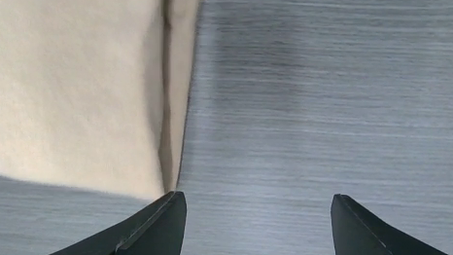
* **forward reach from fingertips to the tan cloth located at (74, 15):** 12.6 cm
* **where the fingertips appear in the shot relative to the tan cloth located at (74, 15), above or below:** below
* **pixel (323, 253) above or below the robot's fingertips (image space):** below
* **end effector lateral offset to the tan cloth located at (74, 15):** 11.0 cm left
